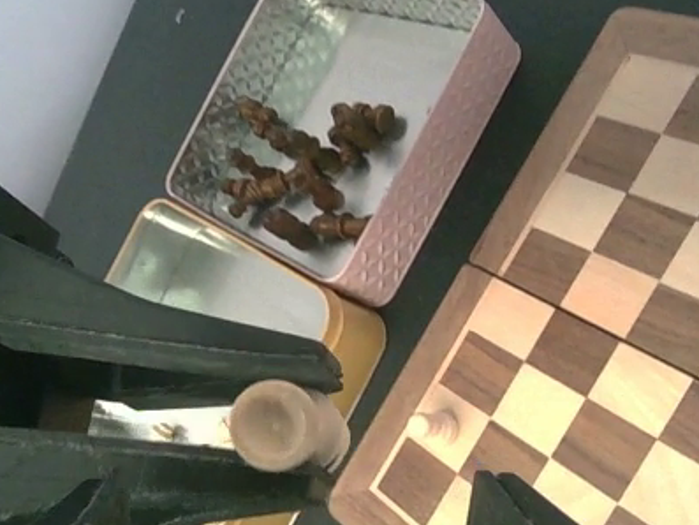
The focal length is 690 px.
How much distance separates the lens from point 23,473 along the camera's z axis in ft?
0.34

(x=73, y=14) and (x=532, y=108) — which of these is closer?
(x=532, y=108)

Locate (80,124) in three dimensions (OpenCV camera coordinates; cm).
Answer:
(-28.4, -14.6, 70.2)

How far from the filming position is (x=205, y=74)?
549 mm

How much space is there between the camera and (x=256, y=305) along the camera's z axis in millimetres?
443

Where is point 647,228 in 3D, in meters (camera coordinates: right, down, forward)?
(0.126, -0.015, 0.307)

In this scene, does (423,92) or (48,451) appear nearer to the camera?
(48,451)

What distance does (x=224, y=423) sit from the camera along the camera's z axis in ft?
1.38

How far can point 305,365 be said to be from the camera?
0.12 metres

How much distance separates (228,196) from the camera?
1.571 ft

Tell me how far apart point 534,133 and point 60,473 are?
0.32 m

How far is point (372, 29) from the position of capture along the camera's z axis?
1.502 ft

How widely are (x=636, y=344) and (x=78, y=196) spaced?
0.48 metres

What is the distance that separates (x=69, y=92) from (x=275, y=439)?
0.68m

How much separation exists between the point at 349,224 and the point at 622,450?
18.8cm

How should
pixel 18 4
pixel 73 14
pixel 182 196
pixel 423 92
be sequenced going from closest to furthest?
pixel 423 92 → pixel 182 196 → pixel 18 4 → pixel 73 14

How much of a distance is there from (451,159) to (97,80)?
0.48 m

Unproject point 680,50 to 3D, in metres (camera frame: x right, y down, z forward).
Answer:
(0.147, -0.095, 0.323)

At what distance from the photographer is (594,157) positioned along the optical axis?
329 mm

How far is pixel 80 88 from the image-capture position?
697 mm

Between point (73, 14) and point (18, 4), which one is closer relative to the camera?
point (18, 4)

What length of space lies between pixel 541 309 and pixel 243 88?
0.26m

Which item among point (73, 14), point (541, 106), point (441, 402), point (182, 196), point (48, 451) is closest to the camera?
point (48, 451)
